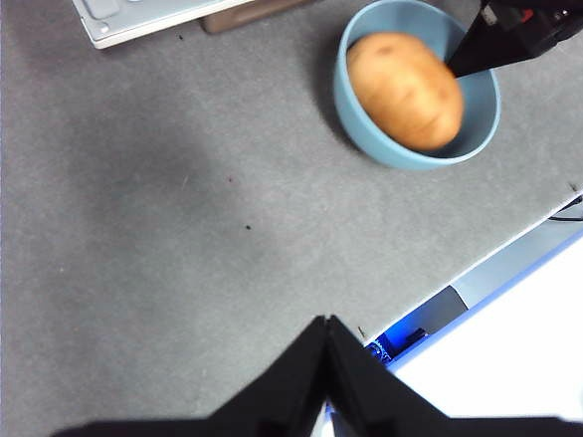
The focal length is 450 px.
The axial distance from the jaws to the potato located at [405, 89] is 21 centimetres.
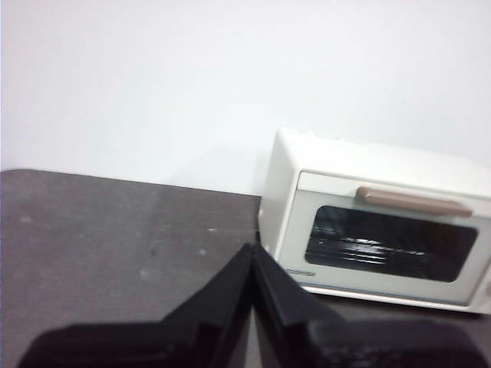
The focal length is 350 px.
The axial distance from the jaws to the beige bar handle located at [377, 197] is 27 centimetres.
